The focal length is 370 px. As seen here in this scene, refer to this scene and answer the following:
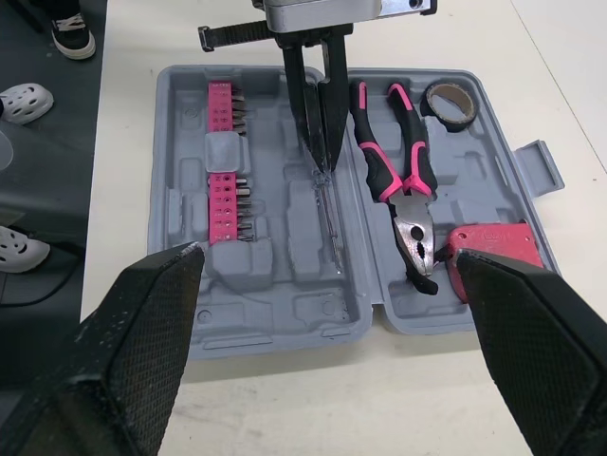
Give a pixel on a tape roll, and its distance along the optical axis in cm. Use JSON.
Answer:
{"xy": [451, 99], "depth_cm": 29.4}

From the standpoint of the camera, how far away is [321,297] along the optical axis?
0.216 meters

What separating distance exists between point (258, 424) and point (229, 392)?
0.072 feet

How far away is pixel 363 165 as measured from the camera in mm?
250

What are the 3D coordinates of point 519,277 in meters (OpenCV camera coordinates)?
(0.043, 0.009, 0.074)

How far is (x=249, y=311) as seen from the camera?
0.684 feet

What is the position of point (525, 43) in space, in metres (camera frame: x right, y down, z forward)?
(0.216, -0.185, 0.359)

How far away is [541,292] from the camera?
2.71 inches

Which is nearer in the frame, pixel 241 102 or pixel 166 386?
pixel 166 386

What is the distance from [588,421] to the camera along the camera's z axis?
0.194ft

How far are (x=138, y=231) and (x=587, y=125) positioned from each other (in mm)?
374

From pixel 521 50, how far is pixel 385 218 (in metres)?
0.255

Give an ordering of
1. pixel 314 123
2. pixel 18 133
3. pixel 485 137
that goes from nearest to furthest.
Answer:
pixel 314 123 → pixel 485 137 → pixel 18 133

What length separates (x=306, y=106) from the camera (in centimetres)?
20.4

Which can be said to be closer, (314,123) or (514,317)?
(514,317)

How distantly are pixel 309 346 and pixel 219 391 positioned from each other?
0.055m

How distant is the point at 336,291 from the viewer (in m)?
0.218

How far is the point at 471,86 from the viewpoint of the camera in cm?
29.2
